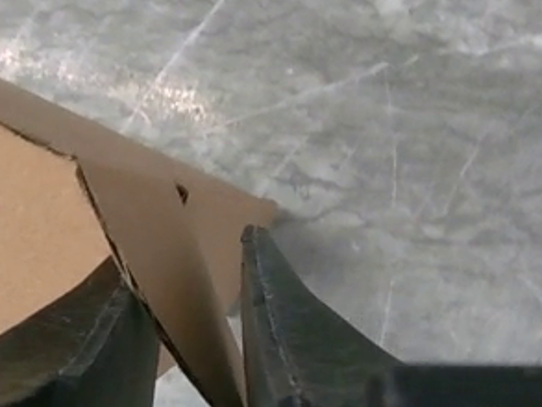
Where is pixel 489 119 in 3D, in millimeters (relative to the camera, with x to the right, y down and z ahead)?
(101, -39, 342)

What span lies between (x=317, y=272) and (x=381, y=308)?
0.03 meters

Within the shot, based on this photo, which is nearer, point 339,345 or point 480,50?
point 339,345

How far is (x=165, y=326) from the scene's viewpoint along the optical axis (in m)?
0.13

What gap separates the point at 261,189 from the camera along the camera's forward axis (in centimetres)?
34.9

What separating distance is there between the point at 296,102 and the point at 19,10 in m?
0.15

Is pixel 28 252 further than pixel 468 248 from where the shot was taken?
No

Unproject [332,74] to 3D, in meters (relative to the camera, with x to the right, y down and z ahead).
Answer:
(0.029, -0.062, 0.348)

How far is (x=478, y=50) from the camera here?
1.126ft

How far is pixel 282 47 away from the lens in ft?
1.15

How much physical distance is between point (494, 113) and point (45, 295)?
0.25m

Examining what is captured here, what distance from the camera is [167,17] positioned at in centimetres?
35.6

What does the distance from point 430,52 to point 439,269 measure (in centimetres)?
10.1

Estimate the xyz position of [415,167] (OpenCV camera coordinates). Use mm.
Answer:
(67, -17, 344)

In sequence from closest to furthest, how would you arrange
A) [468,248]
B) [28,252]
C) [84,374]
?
[84,374] < [28,252] < [468,248]

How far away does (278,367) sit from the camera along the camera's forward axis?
0.08 m

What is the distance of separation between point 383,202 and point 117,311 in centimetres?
25.7

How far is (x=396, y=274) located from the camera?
1.126 ft

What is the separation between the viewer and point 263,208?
1.102 feet

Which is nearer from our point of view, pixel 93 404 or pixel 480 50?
pixel 93 404

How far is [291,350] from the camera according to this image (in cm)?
8.5

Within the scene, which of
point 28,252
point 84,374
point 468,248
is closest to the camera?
point 84,374

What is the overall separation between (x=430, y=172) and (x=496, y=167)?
0.03m
